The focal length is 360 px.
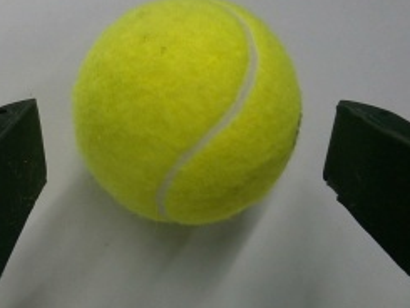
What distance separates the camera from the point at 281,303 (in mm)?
125

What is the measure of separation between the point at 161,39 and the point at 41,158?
0.046 meters

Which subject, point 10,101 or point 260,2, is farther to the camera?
point 260,2

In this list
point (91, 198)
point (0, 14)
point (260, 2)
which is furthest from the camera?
point (260, 2)

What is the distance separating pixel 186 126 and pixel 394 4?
7.96 inches

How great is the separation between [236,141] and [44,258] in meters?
0.073

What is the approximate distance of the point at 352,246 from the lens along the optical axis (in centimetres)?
14.2

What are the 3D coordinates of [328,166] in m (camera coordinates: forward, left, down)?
(0.104, -0.033, 0.003)

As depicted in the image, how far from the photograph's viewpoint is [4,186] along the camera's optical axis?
0.246 ft

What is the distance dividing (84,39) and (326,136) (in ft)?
0.372

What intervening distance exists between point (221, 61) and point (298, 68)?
10.8 cm

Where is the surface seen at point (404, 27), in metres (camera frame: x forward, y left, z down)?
(0.217, -0.111, -0.071)

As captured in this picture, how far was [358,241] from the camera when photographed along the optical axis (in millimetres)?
144

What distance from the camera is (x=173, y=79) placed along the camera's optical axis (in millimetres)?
79

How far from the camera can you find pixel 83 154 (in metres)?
0.097

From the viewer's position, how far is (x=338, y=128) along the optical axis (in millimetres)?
99

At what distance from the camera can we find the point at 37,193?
0.091m

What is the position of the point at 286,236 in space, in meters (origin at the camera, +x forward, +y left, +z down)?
(0.136, -0.029, 0.030)

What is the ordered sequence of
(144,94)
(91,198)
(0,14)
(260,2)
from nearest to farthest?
(144,94) < (91,198) < (0,14) < (260,2)

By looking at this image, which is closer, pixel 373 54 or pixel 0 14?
pixel 0 14

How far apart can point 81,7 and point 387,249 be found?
0.151 m

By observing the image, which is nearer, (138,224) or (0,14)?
(138,224)

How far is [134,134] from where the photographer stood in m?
0.081
